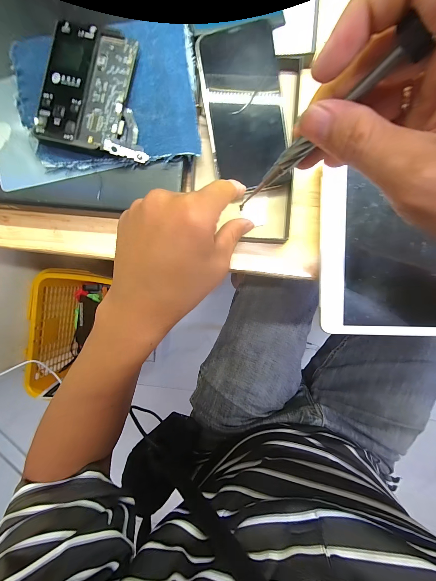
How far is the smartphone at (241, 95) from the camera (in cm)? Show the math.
Opposite edges: (231, 28), (256, 187)
Real span parallel to the image plane ≈ 14.8 cm
Span in the image = sqrt((256 - 231)^2 + (187 - 28)^2) = 161 px
Focal length ≈ 230 px
Depth = focal length * real span / span in the image = 230 * 14.8 / 161 = 21.1 cm
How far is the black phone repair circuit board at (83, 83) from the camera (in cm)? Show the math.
Opposite edges: (117, 31), (90, 152)
Real span parallel to the image plane ≈ 11.0 cm
Span in the image = sqrt((117 - 90)^2 + (152 - 31)^2) = 124 px
Depth = focal length * real span / span in the image = 230 * 11.0 / 124 = 20.4 cm
